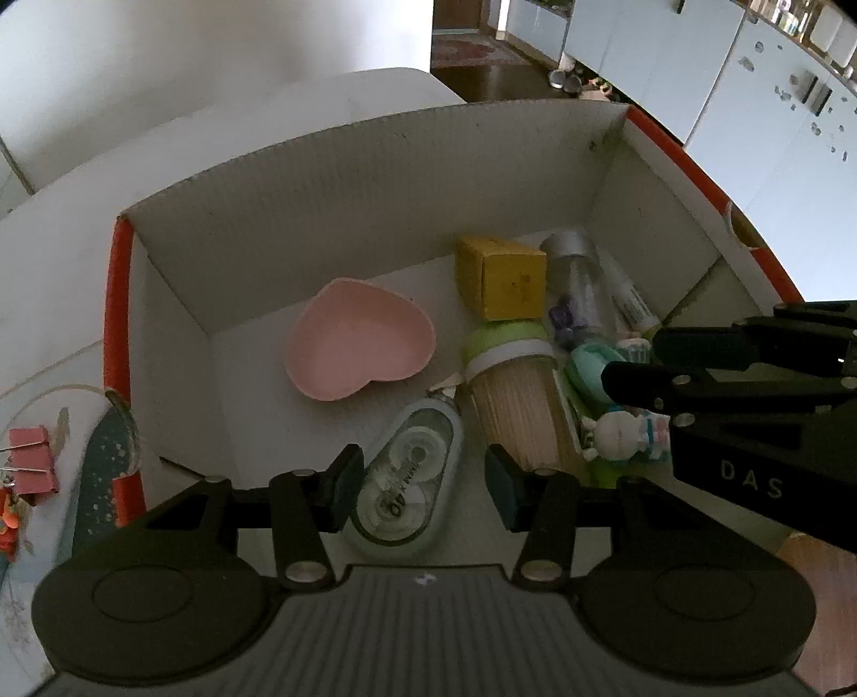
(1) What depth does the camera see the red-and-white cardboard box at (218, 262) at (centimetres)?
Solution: 17.5 centimetres
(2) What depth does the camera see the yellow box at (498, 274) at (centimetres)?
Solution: 16.5 centimetres
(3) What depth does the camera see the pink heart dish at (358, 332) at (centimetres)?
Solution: 19.7 centimetres
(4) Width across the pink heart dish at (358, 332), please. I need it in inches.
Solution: 2.8 inches
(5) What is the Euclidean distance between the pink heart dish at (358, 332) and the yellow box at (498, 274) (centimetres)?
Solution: 7.5 centimetres
